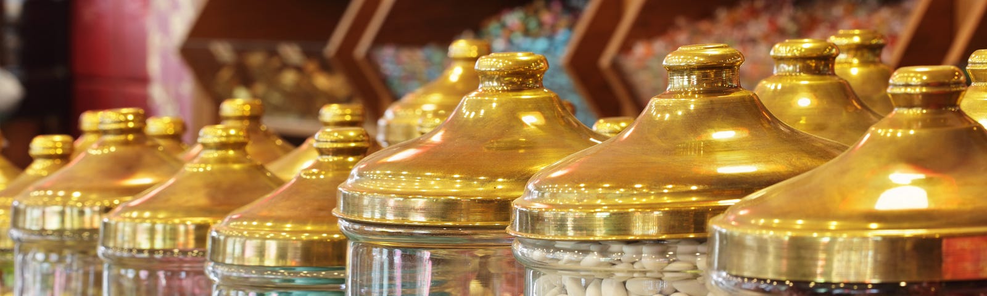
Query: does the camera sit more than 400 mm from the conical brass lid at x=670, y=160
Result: Yes.
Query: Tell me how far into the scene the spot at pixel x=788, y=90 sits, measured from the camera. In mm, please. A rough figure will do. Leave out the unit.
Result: 985
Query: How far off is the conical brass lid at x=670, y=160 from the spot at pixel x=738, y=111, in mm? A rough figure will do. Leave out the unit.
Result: 44
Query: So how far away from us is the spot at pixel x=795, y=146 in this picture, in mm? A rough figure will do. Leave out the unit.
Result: 854
